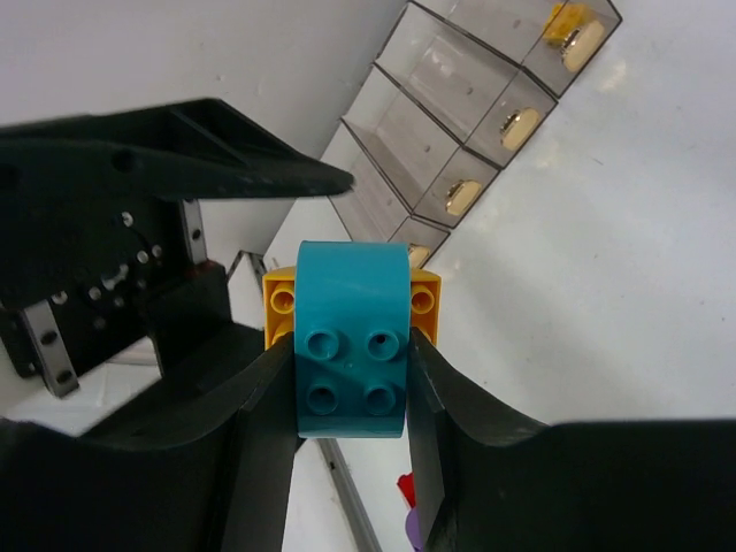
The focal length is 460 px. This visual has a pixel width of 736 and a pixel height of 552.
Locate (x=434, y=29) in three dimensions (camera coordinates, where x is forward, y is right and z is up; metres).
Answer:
(0.564, 0.080, 0.313)

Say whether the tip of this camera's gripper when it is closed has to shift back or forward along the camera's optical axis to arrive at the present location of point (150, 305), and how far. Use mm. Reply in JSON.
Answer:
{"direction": "forward", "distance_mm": 60}

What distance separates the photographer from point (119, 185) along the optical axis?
0.153 metres

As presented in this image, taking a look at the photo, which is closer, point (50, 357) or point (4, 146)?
point (4, 146)

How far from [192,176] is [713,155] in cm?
34.6

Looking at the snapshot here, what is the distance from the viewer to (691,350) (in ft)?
0.999

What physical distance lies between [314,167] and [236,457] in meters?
0.133

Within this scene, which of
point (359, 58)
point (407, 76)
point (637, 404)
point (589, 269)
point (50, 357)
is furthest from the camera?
point (359, 58)

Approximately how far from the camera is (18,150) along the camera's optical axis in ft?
0.448

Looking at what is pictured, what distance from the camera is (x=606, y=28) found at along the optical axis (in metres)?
0.382

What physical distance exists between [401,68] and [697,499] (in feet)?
2.101

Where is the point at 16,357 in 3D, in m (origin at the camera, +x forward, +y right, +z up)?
(0.174, -0.137, -0.030)

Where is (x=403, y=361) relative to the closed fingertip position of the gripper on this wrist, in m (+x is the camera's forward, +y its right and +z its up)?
(-0.023, 0.014, -0.004)

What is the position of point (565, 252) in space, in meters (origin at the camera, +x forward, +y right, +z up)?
(0.387, 0.166, 0.023)

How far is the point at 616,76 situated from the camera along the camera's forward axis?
1.247 feet

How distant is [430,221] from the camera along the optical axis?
45.9 centimetres

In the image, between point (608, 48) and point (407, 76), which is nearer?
point (608, 48)

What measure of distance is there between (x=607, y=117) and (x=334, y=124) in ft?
1.704

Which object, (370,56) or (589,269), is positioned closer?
(589,269)

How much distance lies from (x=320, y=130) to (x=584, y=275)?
567 mm

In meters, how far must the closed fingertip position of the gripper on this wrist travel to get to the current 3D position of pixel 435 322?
0.028

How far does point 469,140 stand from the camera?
40.8 cm

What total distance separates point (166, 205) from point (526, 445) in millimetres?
212

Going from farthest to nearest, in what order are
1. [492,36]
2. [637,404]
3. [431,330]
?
[492,36] > [637,404] > [431,330]

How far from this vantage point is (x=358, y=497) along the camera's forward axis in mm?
523

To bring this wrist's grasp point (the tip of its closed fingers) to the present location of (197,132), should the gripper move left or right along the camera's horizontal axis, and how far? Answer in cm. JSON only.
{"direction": "left", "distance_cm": 6.4}

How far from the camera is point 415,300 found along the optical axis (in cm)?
15.3
